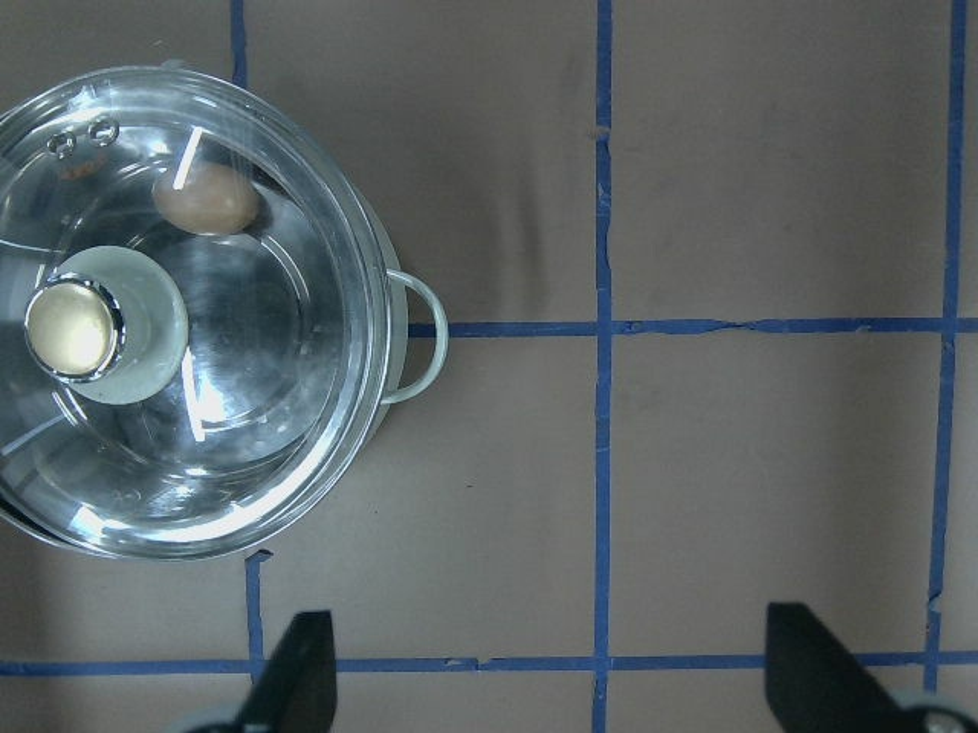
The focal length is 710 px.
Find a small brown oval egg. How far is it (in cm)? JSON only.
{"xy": [216, 202], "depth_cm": 40.2}
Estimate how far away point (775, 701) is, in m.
0.14
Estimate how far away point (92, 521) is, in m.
0.37
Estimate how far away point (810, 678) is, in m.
0.12
